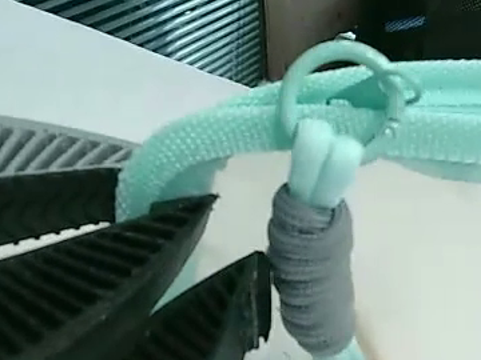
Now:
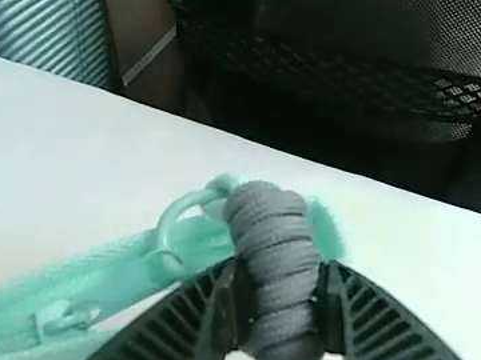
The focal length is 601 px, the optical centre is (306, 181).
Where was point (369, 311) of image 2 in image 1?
on the gripper
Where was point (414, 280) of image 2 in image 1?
out of view
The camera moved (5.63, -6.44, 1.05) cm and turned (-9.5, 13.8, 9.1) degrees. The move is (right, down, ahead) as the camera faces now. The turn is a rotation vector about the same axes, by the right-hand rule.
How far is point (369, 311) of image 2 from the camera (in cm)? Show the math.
In image 1: it moves with the camera, so can't triangulate
Depth by eye ≈ 12.0 cm
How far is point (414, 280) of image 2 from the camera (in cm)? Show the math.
In image 1: out of view, so can't triangulate
Depth by eye ≈ 41.6 cm
